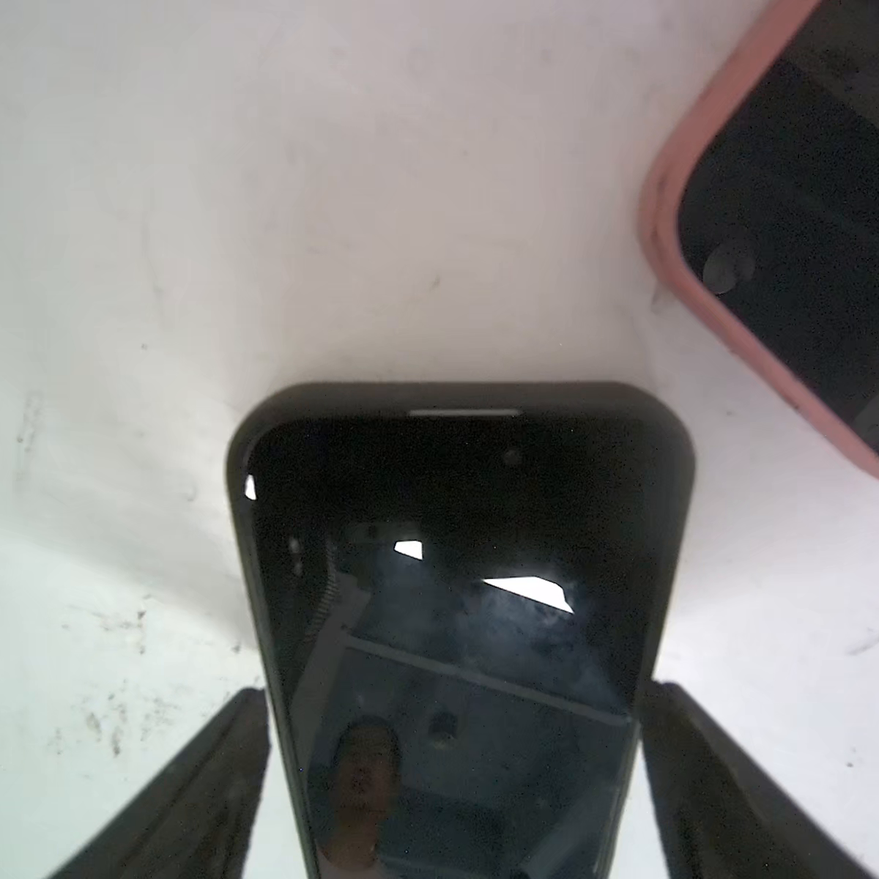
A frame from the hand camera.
In the wrist view, the vertical jog that puts the tool tip in line with the pink phone case at (759, 50) is 4 inches up.
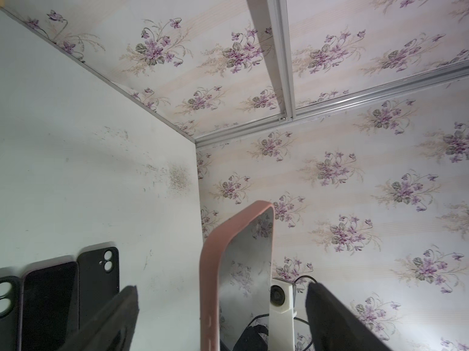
In the wrist view, the vertical jog that puts the tool tip in line with the black phone at (49, 322) is 8 inches down.
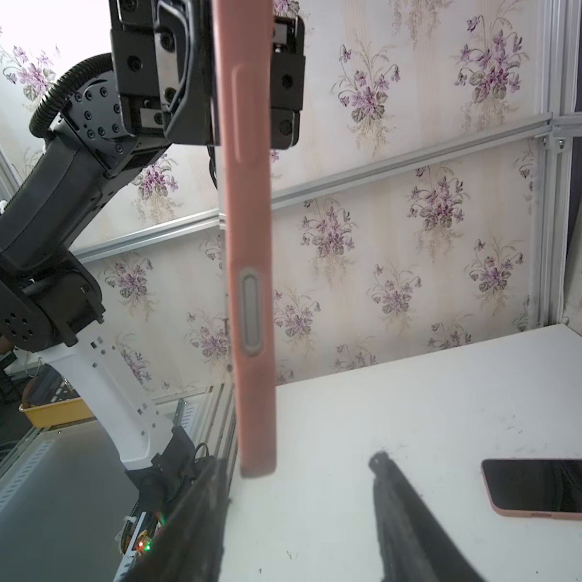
In the wrist view, the vertical jog that puts the tool tip in line with the pink case at (239, 93) is 4 inches up.
